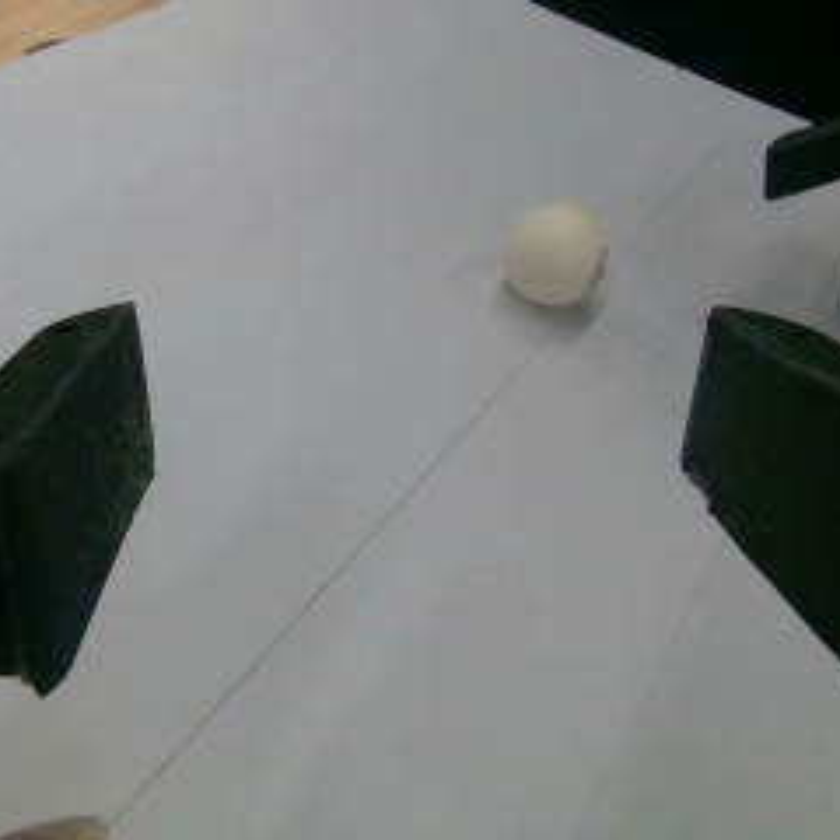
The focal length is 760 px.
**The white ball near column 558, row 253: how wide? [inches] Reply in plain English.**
Maybe 1.5 in.

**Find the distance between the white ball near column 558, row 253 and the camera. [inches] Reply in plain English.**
That's 11.3 in.

